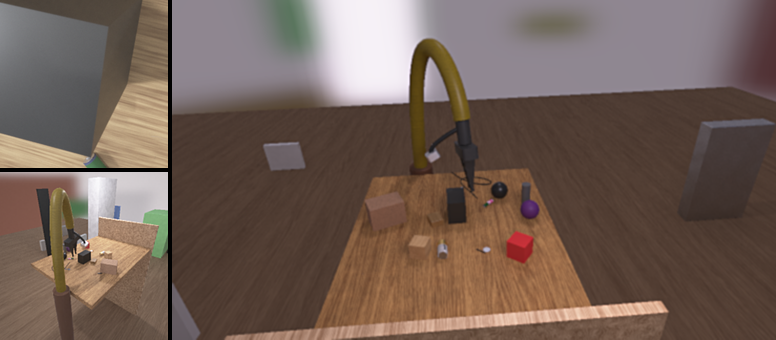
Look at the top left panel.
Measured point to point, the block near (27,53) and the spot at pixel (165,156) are 126 mm apart.
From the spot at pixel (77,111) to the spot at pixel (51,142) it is 20 mm.
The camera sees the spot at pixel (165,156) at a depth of 194 mm.
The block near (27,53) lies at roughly 110 mm from the camera.
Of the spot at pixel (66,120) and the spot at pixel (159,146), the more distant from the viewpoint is the spot at pixel (159,146).
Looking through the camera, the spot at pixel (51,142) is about 123 mm away.
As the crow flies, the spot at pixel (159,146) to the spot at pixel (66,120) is 99 mm.
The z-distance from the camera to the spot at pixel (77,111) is 113 mm.
